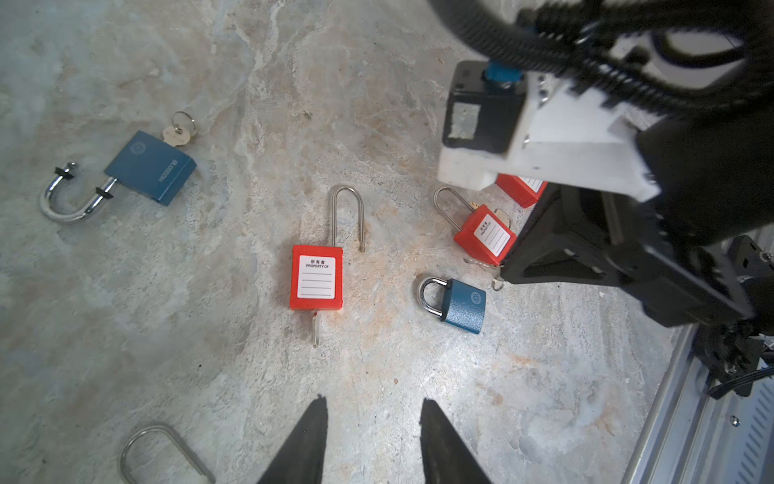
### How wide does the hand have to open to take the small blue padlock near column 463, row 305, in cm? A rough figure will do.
roughly 4 cm

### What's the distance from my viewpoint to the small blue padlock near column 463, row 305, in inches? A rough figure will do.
roughly 9 in

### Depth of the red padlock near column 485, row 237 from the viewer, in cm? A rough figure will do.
roughly 25 cm

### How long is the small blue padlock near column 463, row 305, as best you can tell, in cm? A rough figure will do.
roughly 6 cm

